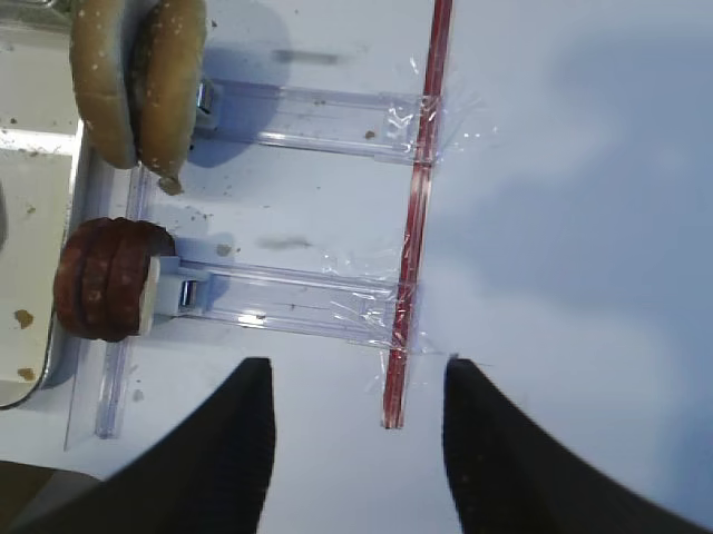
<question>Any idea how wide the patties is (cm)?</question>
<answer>4.7</answer>
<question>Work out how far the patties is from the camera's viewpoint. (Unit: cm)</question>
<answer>26.7</answer>
